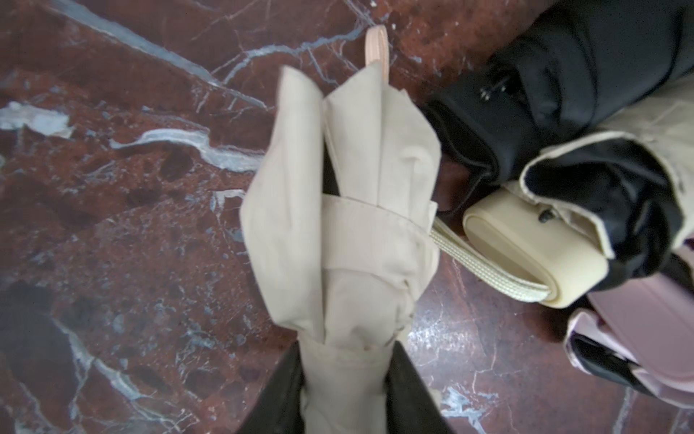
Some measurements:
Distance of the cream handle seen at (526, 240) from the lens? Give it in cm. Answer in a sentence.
I'd estimate 10.2 cm.

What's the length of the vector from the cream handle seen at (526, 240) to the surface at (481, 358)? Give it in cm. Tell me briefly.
~8.1 cm

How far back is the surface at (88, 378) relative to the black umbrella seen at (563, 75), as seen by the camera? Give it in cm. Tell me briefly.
2.4 cm more distance.

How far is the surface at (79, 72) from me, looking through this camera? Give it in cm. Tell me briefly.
Looks like 11.8 cm.

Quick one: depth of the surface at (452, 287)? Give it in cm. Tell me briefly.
Depth: 14.1 cm.

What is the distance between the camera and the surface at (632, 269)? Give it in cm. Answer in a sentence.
It's roughly 9.1 cm from the lens.

